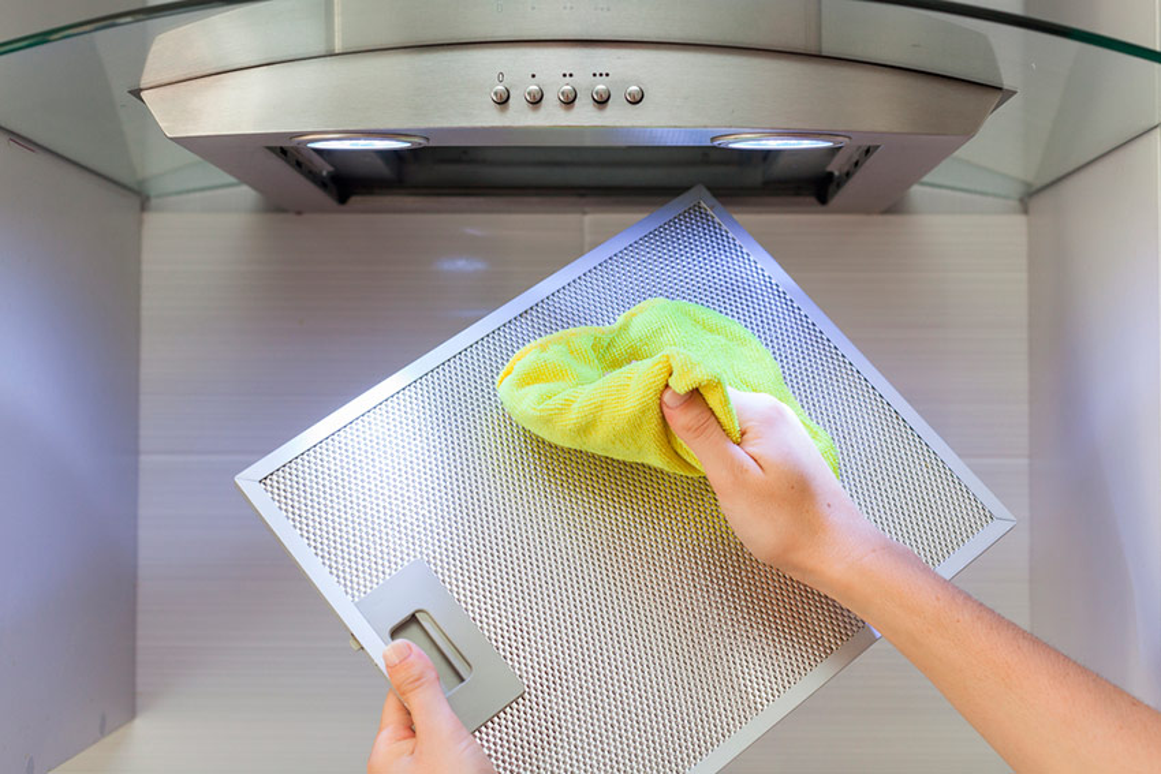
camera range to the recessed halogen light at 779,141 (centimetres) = 60.9
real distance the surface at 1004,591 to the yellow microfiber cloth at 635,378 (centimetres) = 41.1
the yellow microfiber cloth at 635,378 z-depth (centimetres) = 54.7
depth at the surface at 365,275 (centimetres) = 82.8
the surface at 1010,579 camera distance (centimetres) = 82.3
